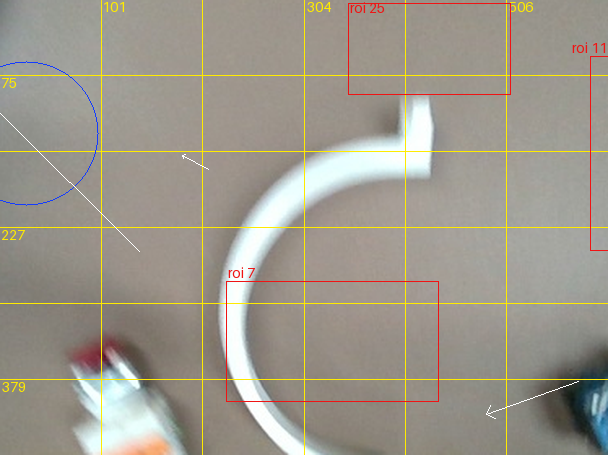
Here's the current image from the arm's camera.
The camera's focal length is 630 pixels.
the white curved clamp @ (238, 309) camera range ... 0.279 meters
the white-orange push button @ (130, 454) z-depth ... 0.274 meters
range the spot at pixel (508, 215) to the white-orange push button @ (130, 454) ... 0.207 meters
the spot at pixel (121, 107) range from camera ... 0.294 meters
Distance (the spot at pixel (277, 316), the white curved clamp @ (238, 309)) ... 0.029 meters
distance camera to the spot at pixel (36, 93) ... 0.291 meters
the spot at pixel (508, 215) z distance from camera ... 0.306 meters
